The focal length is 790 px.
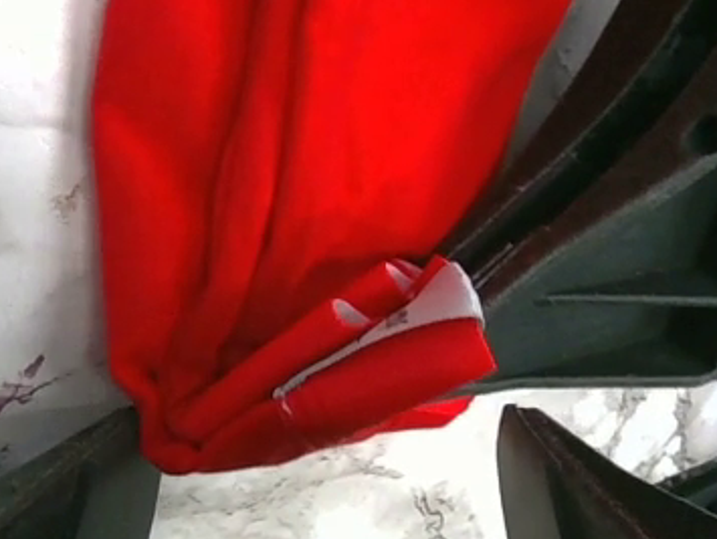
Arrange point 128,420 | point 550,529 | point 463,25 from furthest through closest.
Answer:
point 463,25
point 128,420
point 550,529

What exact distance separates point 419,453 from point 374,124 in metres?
0.10

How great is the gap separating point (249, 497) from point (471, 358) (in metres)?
0.07

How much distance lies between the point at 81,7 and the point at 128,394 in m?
0.07

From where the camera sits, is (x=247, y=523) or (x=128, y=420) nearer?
(x=128, y=420)

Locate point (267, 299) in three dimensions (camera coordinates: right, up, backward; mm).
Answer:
(-17, -6, -151)

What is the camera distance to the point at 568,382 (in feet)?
0.60

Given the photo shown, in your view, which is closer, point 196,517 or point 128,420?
point 128,420

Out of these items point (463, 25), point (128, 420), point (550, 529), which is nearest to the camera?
point (550, 529)

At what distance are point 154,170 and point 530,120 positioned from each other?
0.382ft

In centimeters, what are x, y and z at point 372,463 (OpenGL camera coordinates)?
(0.4, -5.1, -20.6)

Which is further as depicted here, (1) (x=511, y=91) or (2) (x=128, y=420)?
(1) (x=511, y=91)

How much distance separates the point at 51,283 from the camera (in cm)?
13.3

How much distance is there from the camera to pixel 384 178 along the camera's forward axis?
0.537ft

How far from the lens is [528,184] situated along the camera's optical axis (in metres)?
0.18

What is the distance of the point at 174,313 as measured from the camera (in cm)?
14.1

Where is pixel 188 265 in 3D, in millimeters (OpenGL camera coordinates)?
(-30, 1, -140)

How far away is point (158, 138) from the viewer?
5.21 inches

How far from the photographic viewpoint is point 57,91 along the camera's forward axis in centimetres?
12.6

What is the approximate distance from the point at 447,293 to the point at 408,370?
0.02 m

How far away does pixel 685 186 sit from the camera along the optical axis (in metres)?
0.17

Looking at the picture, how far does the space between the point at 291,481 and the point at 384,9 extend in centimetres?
10.7

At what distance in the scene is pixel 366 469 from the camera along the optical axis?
8.07 inches
